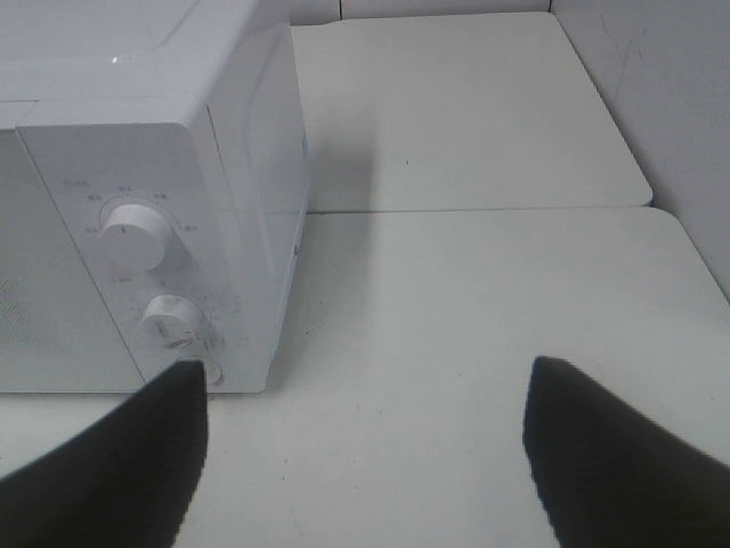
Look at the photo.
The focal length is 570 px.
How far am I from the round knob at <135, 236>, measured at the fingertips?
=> ~24.5 cm.
